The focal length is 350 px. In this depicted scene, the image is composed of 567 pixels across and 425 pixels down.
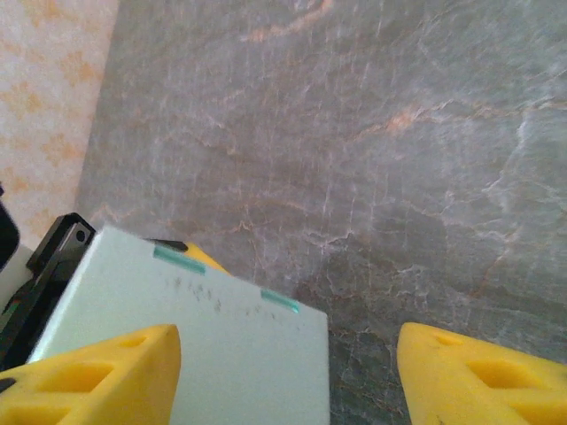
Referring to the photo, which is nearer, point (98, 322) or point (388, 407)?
point (98, 322)

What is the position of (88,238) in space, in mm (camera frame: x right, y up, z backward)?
(-106, -15, -182)

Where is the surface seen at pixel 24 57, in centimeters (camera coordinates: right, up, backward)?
(-39.7, 22.9, -51.9)

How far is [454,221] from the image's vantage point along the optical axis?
0.576 feet

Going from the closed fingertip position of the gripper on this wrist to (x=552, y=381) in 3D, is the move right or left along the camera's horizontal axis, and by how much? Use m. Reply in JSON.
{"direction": "right", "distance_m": 0.048}

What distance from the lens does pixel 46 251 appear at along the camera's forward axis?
16.3cm

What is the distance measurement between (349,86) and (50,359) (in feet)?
0.694

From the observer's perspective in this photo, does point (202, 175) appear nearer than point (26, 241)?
Yes

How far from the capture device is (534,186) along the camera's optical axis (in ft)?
0.503

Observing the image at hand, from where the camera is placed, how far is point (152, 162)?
41.6 cm

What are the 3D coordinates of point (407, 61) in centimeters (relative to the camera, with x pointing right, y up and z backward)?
(7.0, 8.6, -19.9)

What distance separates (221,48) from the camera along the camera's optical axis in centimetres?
33.2

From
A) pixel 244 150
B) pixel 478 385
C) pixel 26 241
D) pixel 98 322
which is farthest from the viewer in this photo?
pixel 26 241

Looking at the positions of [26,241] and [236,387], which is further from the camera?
[26,241]

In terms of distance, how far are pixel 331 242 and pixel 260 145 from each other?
0.344 ft

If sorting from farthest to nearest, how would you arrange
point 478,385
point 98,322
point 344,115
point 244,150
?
point 244,150
point 344,115
point 98,322
point 478,385

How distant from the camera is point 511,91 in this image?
0.162m

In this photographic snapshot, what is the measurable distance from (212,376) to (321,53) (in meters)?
0.218

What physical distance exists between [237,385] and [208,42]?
33.5 centimetres

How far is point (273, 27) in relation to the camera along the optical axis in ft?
0.927

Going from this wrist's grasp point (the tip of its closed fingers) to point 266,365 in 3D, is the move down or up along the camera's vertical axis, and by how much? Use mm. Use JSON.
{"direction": "down", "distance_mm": 20}

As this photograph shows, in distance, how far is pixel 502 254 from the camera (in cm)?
16.0

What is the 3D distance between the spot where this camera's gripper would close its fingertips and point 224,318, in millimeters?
35

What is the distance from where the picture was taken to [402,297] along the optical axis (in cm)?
19.1

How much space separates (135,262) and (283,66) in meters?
0.211

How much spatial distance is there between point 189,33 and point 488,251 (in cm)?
36.5

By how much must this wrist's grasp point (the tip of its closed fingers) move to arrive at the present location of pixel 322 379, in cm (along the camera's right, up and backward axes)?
(1.4, -3.1, -4.1)
